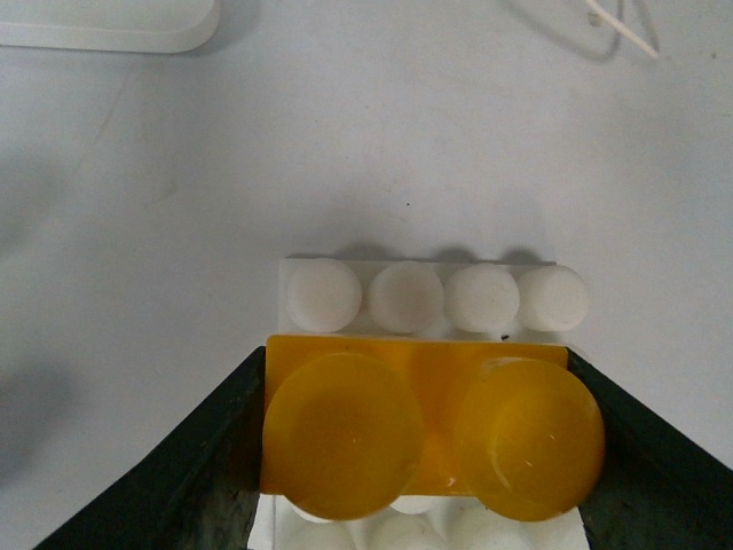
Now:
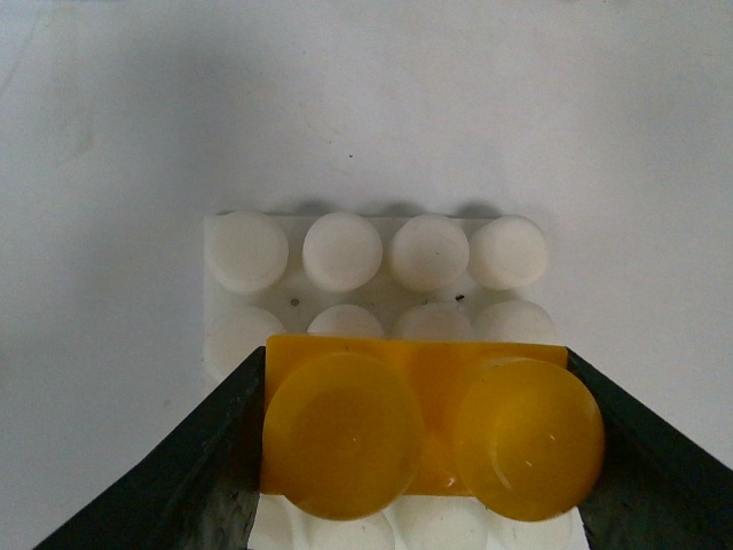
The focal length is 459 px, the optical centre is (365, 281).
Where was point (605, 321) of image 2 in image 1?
[633, 360]
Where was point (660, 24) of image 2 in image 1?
[682, 86]
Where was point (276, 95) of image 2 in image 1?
[341, 146]
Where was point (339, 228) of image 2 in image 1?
[407, 275]
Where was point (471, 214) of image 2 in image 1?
[517, 261]
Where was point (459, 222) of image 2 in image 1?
[508, 269]
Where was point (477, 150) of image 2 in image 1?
[520, 200]
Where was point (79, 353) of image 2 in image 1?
[163, 384]
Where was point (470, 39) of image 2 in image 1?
[514, 97]
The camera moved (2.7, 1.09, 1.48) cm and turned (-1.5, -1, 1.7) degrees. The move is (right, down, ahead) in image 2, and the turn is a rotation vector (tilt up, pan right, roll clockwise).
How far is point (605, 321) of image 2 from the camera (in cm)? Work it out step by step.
Same point in image 1: (633, 360)
Lens distortion: small
Corrected for the turn = (633, 360) rotated by (1.5, 1, -1.7) degrees = (645, 340)
Shift in x = 645 - 605 = 40 px
Pixels from centre = 645 - 365 = 280 px
Depth = (focal length * move right - pixels from centre * move ahead) / shift = (459 * 2.7 - 280 * 1.48) / 40 = (1239.3 - 414.4) / 40 = 824.9 / 40 = 20.6 cm
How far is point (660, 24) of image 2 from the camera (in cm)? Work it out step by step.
Same point in image 1: (682, 86)
Lens distortion: small
Corrected for the turn = (682, 86) rotated by (1.5, 1, -1.7) degrees = (692, 59)
Shift in y = 59 - 24 = 35 px
Pixels from centre = 59 - 281 = -222 px
Depth = (focal length * move down - pixels from centre * move ahead) / shift = (459 * 1.09 - (-222) * 1.48) / 35 = (500.31 - (-328.56)) / 35 = 828.87 / 35 = 23.7 cm
